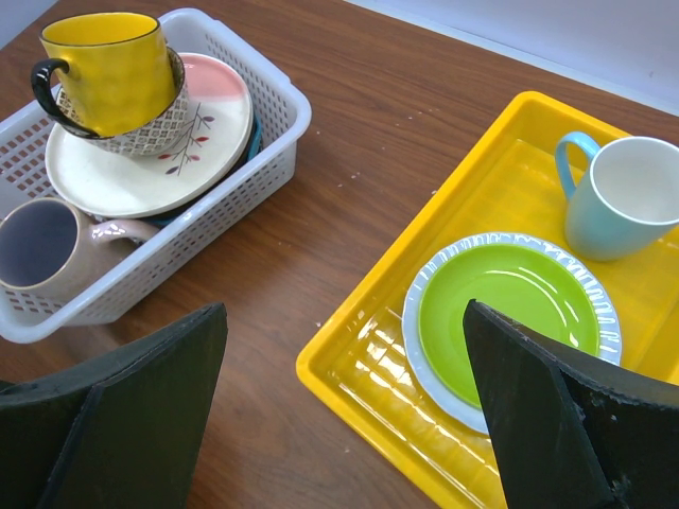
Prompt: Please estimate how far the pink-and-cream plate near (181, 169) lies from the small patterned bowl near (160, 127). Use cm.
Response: 5 cm.

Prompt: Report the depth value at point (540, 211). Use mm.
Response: 438 mm.

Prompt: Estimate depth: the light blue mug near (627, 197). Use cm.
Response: 37 cm.

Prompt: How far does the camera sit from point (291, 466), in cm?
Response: 38 cm.

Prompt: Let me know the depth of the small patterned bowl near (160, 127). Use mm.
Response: 357 mm.

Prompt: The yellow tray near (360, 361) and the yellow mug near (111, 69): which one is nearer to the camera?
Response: The yellow mug.

